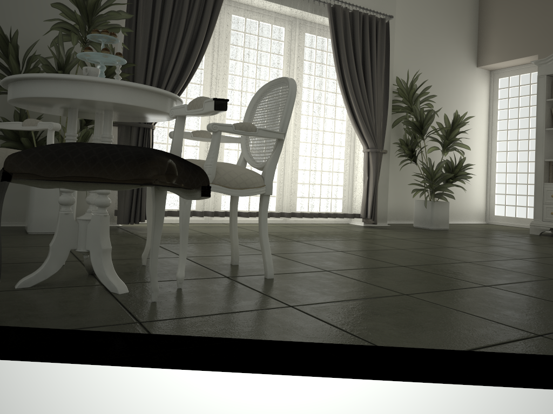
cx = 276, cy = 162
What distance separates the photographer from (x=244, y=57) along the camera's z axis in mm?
5080

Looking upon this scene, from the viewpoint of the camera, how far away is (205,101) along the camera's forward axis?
5.09 feet

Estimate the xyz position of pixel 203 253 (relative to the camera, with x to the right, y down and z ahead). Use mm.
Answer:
(-468, 587, 3052)

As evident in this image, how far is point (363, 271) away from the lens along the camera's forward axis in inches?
106

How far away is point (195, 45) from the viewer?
4.59m

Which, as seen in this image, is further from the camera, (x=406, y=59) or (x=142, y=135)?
(x=406, y=59)

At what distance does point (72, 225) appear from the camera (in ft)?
6.59

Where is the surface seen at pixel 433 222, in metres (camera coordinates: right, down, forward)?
(1.96, 0.76, 5.96)

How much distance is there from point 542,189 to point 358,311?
5.11m

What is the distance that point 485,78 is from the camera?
7752 millimetres

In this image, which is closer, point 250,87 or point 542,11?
point 250,87

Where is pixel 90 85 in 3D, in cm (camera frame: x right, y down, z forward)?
(-69, -28, 176)

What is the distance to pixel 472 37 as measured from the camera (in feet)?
24.9

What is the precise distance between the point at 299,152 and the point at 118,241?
8.47ft

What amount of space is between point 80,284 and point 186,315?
0.64 m

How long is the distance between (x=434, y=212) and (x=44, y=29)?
15.6 ft

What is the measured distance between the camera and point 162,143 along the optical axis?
461 centimetres

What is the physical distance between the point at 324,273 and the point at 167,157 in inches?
50.1

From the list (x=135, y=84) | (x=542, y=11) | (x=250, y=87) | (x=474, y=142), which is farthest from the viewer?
(x=474, y=142)

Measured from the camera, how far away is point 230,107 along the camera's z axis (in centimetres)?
497

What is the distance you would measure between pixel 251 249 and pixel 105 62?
1.72 metres

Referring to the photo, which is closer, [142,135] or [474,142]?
[142,135]

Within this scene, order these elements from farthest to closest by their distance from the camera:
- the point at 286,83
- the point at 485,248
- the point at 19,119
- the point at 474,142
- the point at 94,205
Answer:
1. the point at 474,142
2. the point at 485,248
3. the point at 19,119
4. the point at 286,83
5. the point at 94,205
